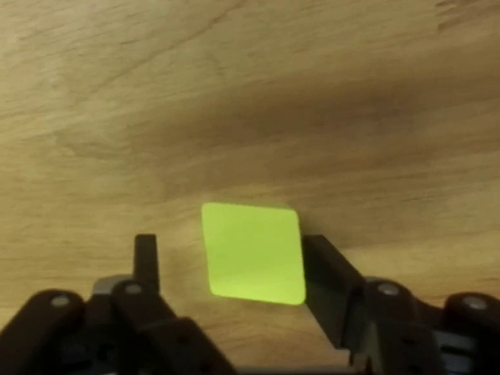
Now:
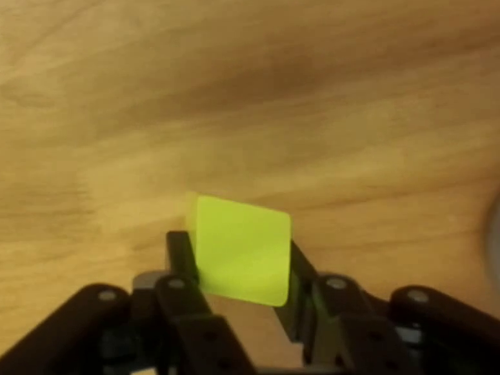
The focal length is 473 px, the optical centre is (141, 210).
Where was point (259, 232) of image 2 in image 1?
moved
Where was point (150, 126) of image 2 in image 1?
[226, 187]
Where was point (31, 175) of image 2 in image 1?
[85, 234]
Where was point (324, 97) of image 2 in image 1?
[441, 166]
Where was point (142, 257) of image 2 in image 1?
hidden
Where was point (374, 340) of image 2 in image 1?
on the gripper
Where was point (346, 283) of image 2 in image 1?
on the gripper
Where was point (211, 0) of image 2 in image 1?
[308, 49]
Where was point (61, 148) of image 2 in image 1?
[122, 205]
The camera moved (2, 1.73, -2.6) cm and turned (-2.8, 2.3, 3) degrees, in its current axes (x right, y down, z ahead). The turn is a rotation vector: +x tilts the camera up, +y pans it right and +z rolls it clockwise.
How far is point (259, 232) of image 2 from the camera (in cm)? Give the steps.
In image 1: it moved, so can't triangulate
Depth ≈ 14.7 cm
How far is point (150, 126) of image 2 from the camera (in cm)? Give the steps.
In image 1: (226, 187)
Lens distortion: small
With the camera's turn undone = (226, 187) rotated by (2.8, -2.3, -3) degrees = (205, 160)
Shift in x = 205 - 150 = 55 px
Pixels from centre = 205 - 141 = 64 px
Depth = (focal length · move right - pixels from centre · move ahead) / shift = (473 · 2 - 64 · (-2.6)) / 55 = (946 - (-166.4)) / 55 = 1112.4 / 55 = 20.2 cm
